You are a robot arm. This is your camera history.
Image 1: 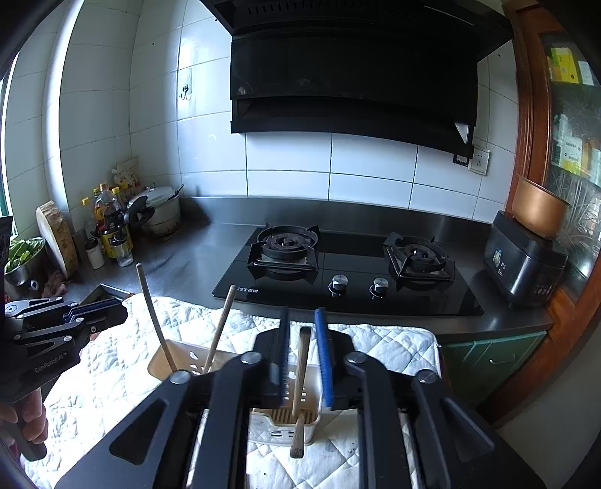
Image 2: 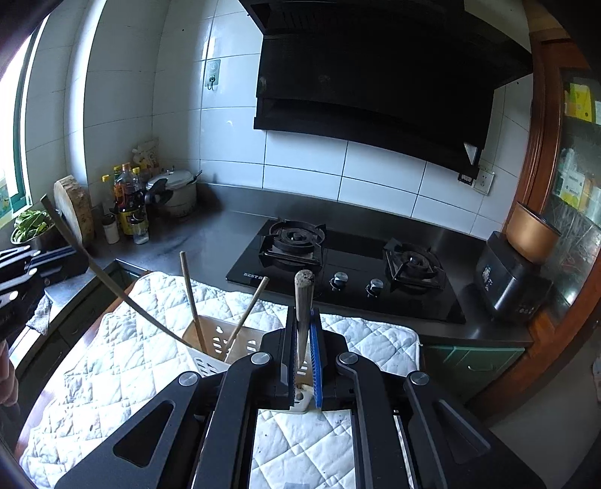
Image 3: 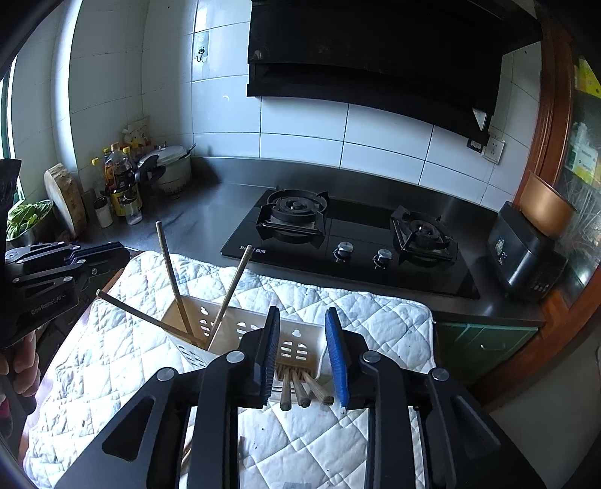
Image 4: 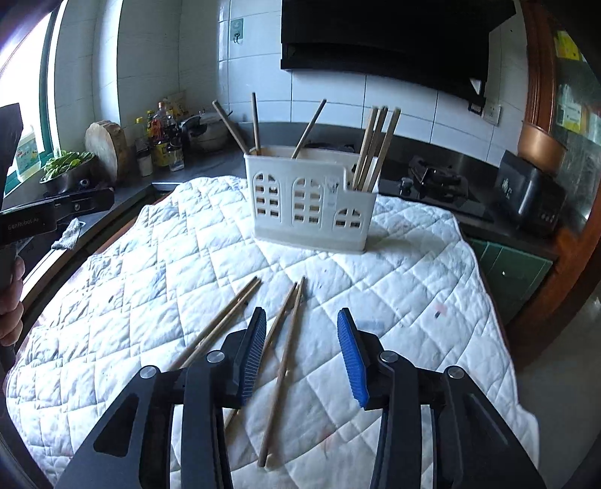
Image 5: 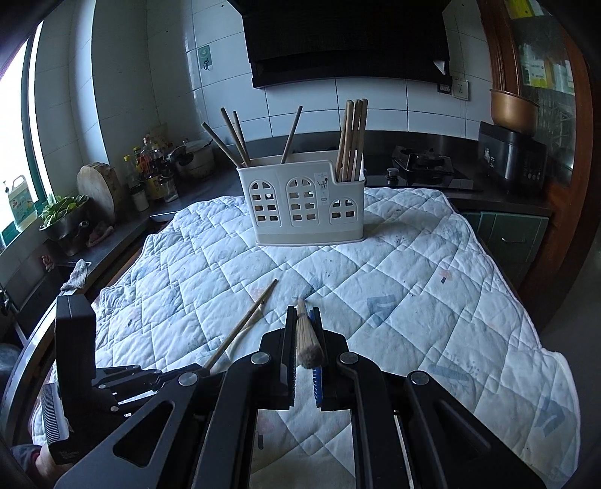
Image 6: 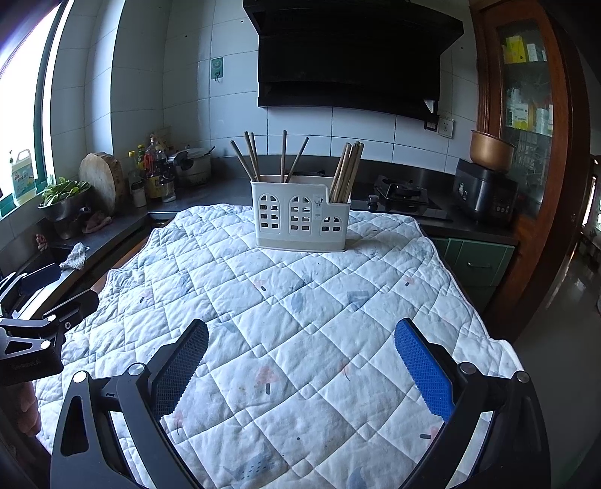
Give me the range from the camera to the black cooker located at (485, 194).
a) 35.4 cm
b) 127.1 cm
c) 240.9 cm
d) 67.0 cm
d)

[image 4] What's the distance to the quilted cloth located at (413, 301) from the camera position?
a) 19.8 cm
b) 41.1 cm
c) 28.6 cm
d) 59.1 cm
c)

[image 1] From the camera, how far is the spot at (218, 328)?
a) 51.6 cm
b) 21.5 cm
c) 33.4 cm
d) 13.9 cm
b)

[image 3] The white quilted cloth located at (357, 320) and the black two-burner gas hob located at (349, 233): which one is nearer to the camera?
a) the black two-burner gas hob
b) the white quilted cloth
b)

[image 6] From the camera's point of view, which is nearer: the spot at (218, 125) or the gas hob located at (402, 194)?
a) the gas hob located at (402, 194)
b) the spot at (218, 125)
a)

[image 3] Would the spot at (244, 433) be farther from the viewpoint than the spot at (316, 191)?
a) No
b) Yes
a)

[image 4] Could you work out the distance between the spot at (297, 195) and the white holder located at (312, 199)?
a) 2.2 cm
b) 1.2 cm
a)

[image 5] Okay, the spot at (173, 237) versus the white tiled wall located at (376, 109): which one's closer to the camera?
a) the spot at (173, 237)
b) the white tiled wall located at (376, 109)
a)

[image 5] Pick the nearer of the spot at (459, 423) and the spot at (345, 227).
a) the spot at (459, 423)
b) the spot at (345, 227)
a)

